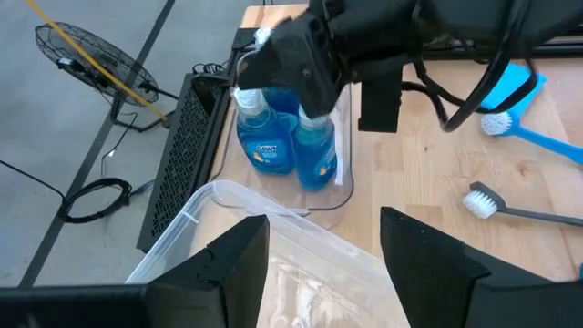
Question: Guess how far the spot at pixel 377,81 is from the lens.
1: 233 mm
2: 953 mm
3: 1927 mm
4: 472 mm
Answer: 1

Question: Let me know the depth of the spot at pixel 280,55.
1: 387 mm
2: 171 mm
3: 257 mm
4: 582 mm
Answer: 2

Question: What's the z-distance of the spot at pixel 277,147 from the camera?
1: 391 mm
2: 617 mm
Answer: 1

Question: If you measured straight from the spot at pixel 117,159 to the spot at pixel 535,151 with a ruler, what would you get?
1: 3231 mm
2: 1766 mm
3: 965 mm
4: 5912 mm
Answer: 2

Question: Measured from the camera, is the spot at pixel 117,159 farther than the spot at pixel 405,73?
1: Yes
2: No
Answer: 1

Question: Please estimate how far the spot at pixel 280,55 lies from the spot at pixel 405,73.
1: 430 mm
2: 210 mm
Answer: 1

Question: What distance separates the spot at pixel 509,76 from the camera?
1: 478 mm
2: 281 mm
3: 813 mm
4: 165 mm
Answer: 1

